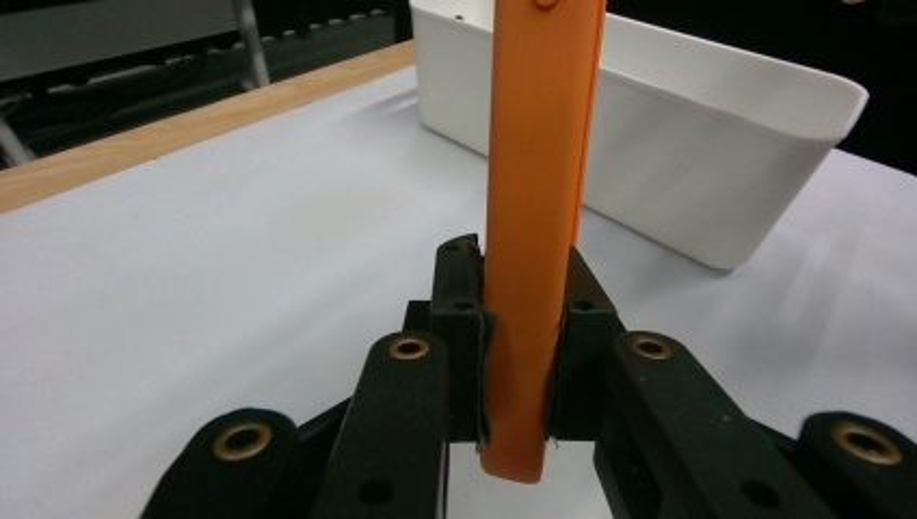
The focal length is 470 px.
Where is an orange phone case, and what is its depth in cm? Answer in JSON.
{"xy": [546, 29], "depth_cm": 6.3}
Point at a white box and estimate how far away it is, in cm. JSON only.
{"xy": [721, 122], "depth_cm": 23.1}
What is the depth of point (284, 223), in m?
0.295
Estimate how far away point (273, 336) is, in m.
0.232
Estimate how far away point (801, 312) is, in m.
0.263
